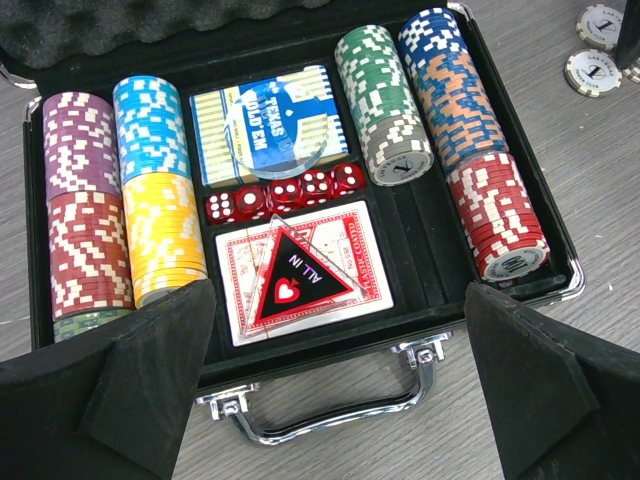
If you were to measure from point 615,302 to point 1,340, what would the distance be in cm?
37.8

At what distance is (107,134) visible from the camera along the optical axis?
10.62 inches

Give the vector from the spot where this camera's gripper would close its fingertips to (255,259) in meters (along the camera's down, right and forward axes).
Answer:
(-0.008, -0.042, 0.098)

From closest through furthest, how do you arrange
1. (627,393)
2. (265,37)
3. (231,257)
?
(627,393), (231,257), (265,37)

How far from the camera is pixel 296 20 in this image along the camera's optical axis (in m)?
0.279

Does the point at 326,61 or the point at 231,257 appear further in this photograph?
the point at 326,61

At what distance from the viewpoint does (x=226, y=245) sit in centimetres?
25.4

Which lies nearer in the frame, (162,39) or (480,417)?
(480,417)

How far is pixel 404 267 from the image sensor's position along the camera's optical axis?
25.5 centimetres

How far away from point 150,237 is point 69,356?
0.525ft

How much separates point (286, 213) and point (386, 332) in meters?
0.092

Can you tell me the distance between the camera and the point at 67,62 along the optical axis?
28.0 centimetres

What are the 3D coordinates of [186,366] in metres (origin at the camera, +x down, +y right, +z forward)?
(0.037, -0.038, 0.127)

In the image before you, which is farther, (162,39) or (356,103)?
(162,39)

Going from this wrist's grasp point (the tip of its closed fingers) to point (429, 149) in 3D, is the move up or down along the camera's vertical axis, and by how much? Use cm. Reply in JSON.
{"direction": "up", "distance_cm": 7.1}

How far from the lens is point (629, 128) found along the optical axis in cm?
28.5

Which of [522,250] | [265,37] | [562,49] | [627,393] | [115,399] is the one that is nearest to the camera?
[627,393]

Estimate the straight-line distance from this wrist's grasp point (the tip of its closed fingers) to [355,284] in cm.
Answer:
9.0

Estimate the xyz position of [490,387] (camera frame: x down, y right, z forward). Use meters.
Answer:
(0.043, 0.050, 0.122)

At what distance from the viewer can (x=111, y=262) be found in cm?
24.2

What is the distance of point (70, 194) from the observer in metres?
0.248

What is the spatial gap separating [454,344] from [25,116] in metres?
0.301

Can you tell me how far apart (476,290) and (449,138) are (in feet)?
0.452

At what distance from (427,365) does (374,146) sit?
12.6 centimetres

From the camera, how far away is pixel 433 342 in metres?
0.222

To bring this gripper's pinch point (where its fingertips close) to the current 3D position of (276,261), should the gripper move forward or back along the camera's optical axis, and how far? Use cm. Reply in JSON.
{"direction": "forward", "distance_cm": 9.4}

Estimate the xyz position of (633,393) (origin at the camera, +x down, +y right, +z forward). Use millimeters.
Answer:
(23, 46, 60)
